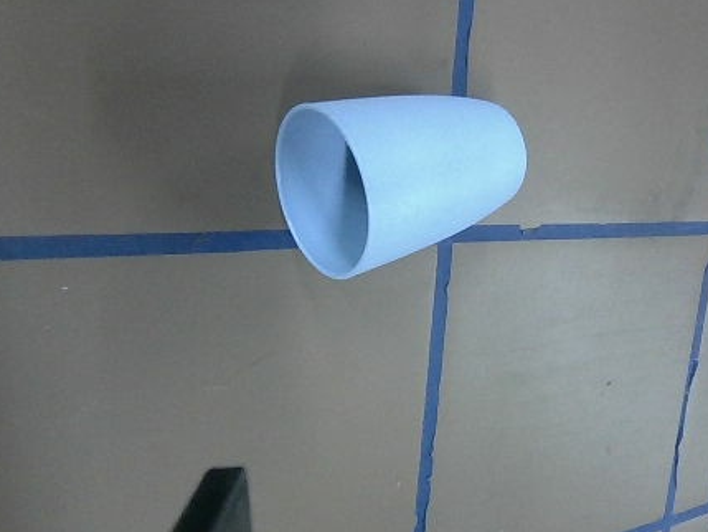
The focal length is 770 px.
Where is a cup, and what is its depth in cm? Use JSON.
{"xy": [383, 177], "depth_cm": 31.6}
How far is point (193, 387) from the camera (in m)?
0.371
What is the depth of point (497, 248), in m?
0.458
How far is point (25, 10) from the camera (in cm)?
29.9
